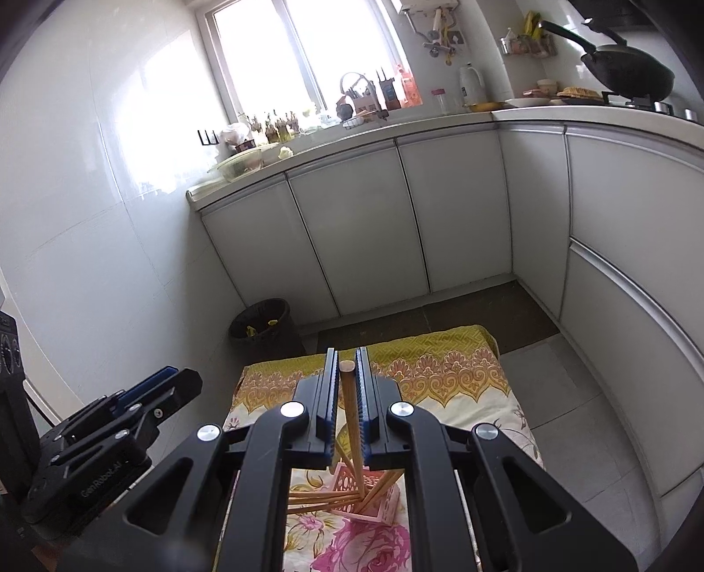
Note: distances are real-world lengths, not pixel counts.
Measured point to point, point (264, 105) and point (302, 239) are 39.7in apart.
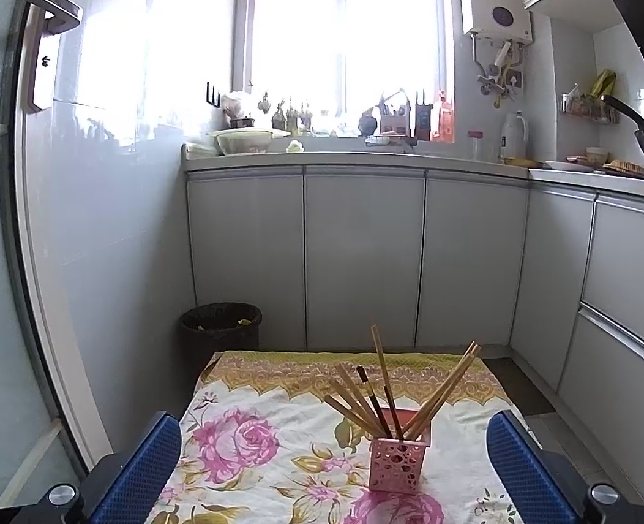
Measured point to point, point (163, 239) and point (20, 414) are 30.7in apart.
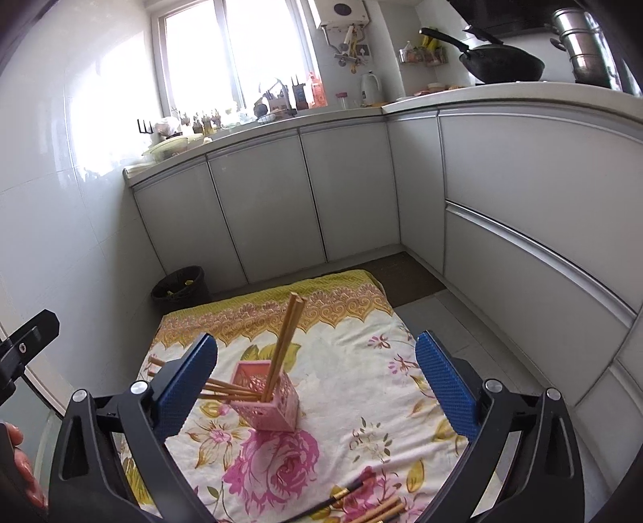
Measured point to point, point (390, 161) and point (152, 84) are 64.7in apart.
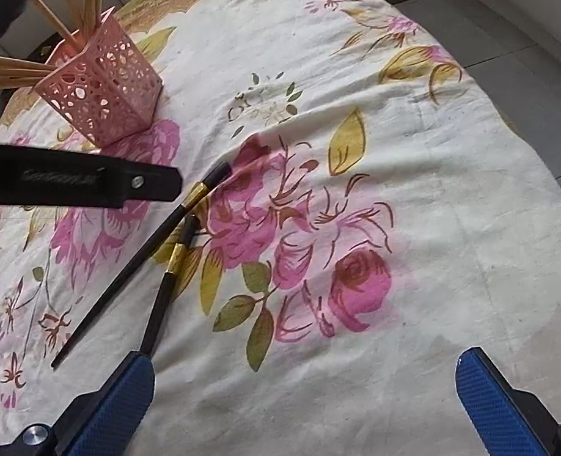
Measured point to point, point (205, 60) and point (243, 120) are 4.7in apart.
